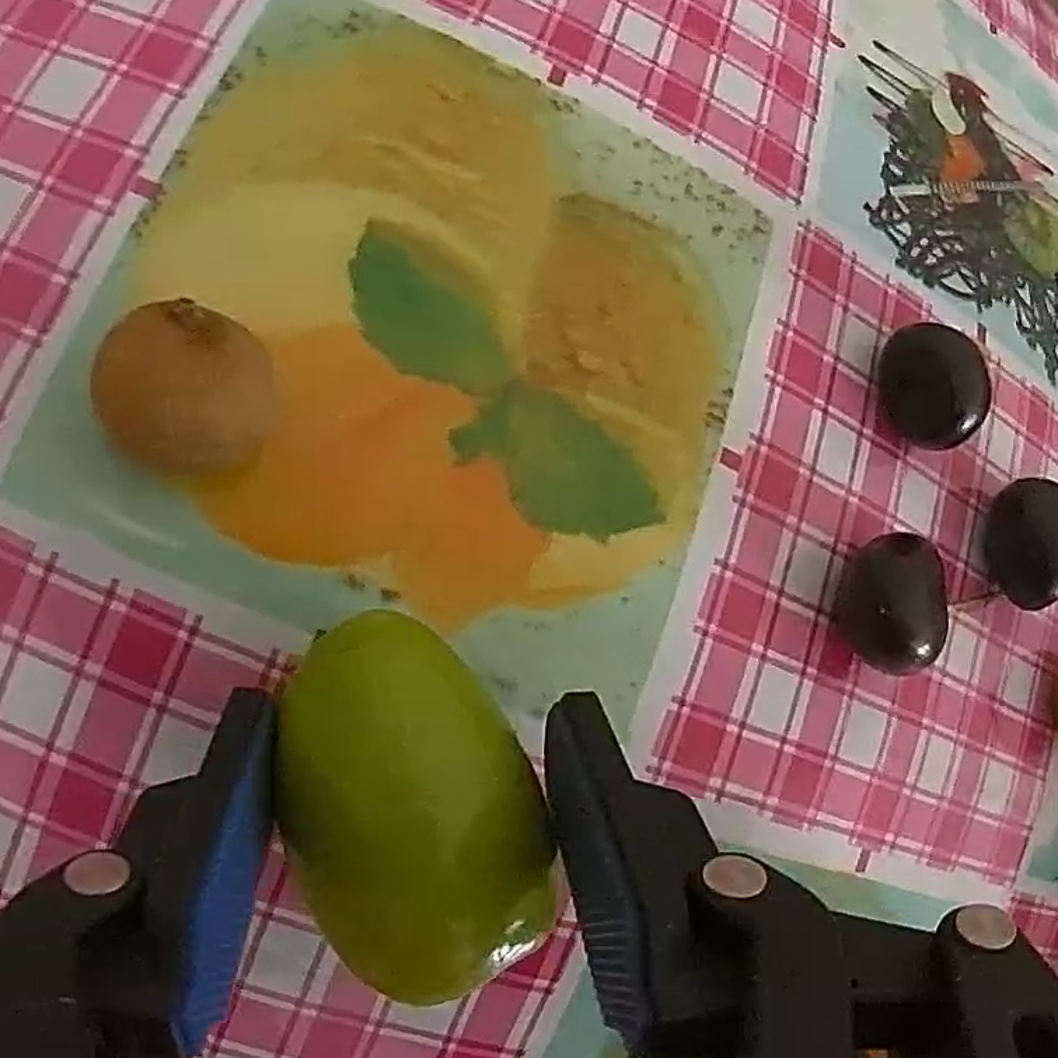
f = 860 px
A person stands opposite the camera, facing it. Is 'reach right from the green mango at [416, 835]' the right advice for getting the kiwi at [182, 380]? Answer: yes
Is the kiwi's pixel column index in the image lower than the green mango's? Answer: yes
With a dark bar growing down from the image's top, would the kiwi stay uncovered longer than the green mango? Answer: no
